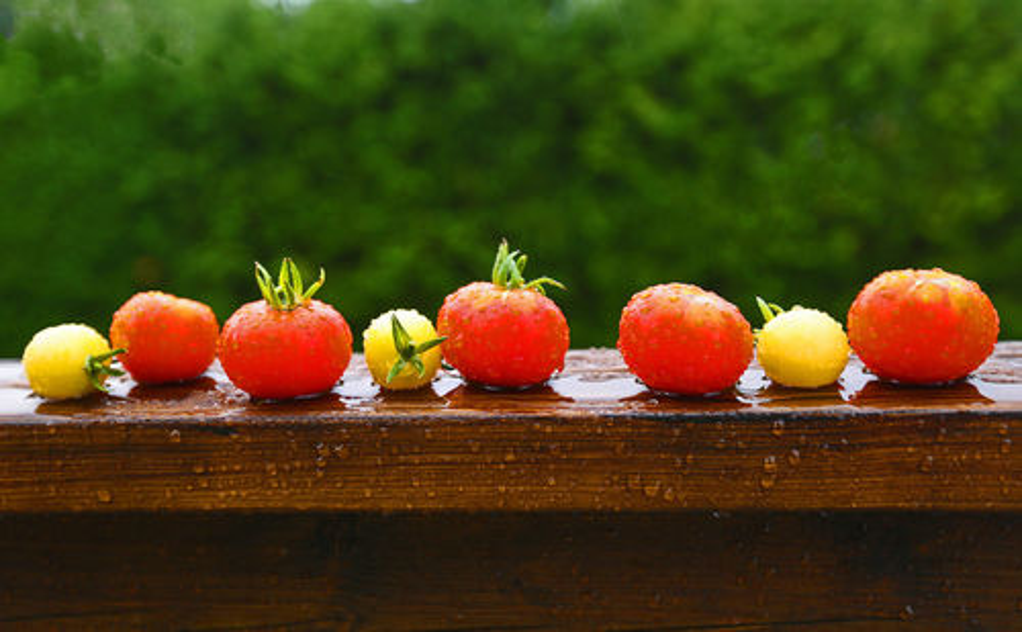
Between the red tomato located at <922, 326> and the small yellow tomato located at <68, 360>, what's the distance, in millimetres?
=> 255 mm.
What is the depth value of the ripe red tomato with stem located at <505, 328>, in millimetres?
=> 417 mm.
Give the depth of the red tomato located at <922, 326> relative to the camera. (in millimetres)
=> 410 mm.
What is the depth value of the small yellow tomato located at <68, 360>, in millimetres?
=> 422 mm.
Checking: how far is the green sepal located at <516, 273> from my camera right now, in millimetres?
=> 432 mm.
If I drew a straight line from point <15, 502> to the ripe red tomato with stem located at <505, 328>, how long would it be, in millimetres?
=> 148 mm.
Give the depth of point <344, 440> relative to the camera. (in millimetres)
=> 388 mm.
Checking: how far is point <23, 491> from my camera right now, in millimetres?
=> 392 mm.
